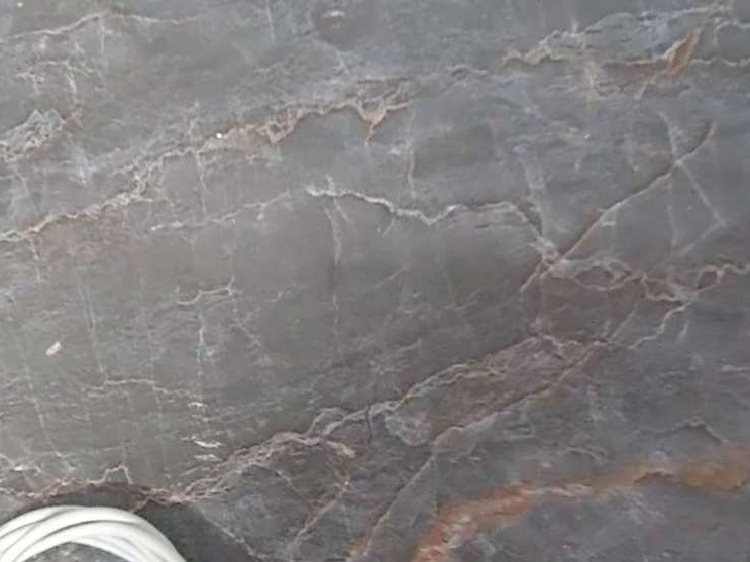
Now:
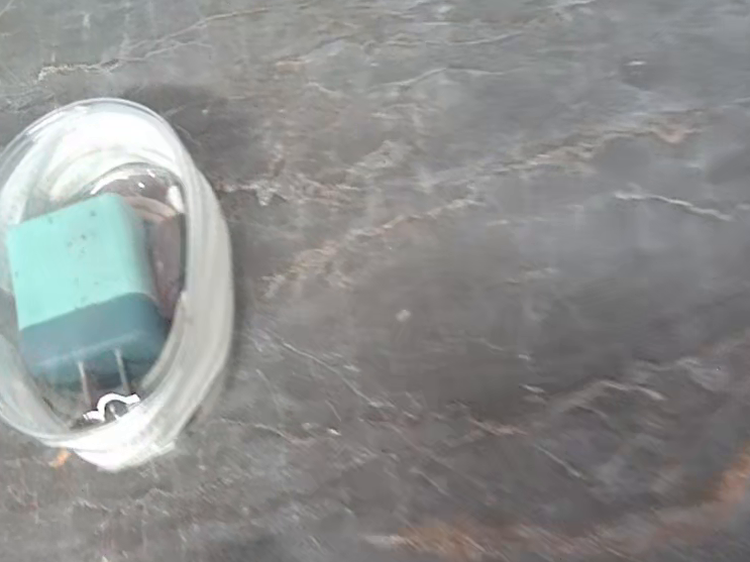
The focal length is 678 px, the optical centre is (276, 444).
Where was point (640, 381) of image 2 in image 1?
[328, 433]
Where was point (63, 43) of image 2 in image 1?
out of view
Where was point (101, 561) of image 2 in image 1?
out of view
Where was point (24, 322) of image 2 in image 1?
out of view
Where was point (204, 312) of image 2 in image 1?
out of view
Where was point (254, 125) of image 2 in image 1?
out of view
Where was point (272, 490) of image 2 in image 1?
out of view
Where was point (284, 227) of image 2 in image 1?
out of view
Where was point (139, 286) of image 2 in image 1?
out of view
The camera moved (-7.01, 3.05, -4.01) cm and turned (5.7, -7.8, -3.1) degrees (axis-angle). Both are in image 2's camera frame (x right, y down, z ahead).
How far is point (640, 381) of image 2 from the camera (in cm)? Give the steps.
In image 1: (328, 433)
Lens distortion: small
Without the rotation = (328, 433) rotated by (-5.7, 7.8, 3.1) degrees = (421, 507)
Parallax in x = 421 - 640 = -219 px
Pixels from centre = 421 - 276 = 145 px
Depth = (focal length * move right - pixels from centre * move ahead) / parallax = (678 * (-7.01) - 145 * (-4.01)) / (-219) = (-4752.78 - (-581.45)) / (-219) = -4171.33 / (-219) = 19.0 cm
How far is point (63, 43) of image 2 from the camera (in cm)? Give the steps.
In image 1: out of view, so can't triangulate
Estimated depth: about 26.9 cm
